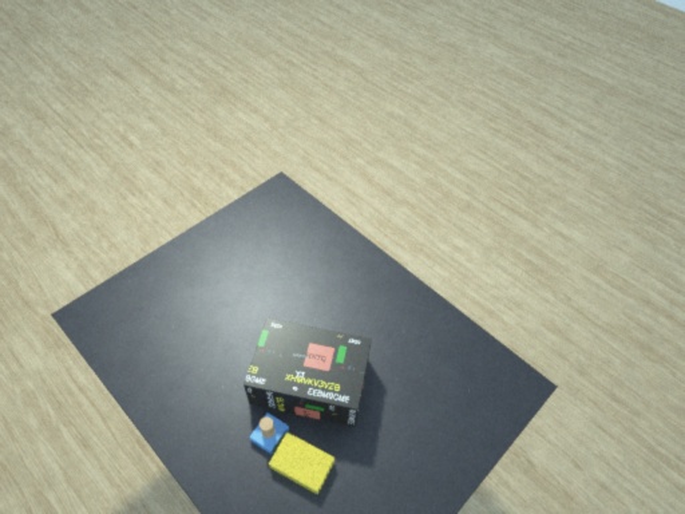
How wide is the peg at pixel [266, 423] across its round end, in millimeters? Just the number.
28
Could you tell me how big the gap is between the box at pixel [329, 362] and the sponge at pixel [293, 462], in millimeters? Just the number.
51
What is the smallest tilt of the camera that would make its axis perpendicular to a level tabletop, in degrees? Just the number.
37
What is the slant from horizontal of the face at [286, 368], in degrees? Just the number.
0
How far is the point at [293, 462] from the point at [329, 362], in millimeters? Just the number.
214
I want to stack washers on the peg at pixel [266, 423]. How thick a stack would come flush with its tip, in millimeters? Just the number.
50
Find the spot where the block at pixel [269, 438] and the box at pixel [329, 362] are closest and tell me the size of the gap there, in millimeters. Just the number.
17
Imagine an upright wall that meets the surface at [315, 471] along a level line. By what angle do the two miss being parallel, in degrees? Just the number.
90
